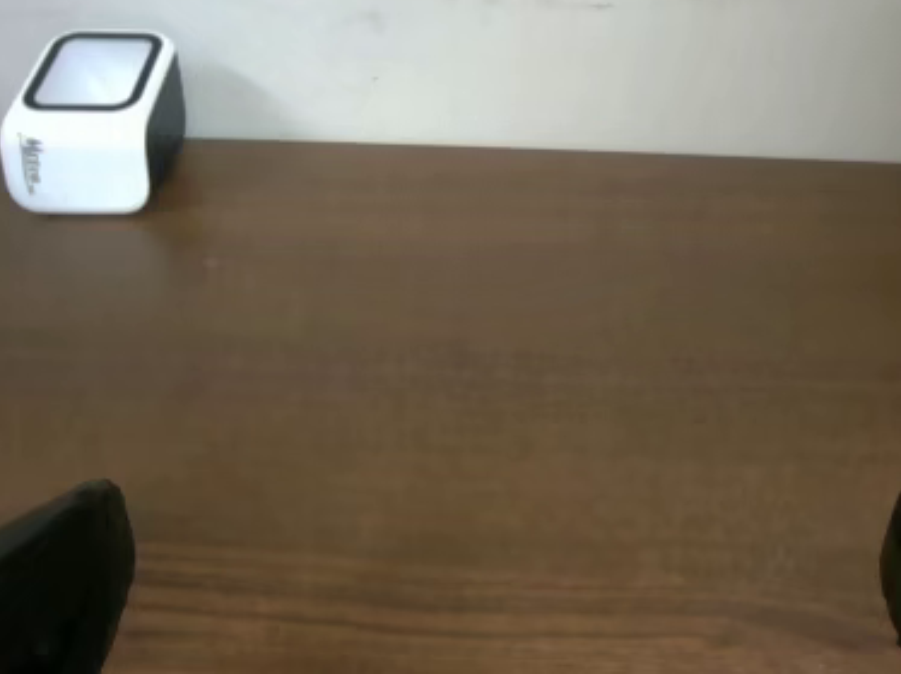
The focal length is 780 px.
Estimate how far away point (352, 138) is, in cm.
63.9
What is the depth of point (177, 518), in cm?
30.0
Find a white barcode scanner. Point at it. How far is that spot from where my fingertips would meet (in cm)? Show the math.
Where the fingertips would meet: at (502, 524), depth ≈ 9.5 cm
White barcode scanner: at (90, 136), depth ≈ 48.5 cm
Forward = object depth - fingertip depth = 48.5 - 9.5 = 39.0 cm
Right of the fingertips ≈ -25.7 cm
Down from the fingertips ≈ -9.8 cm
Total distance = √(forward² + right² + down²) = √(39.0² + (-25.7)² + (-9.8)²) = 47.7 cm
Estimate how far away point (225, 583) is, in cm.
27.6
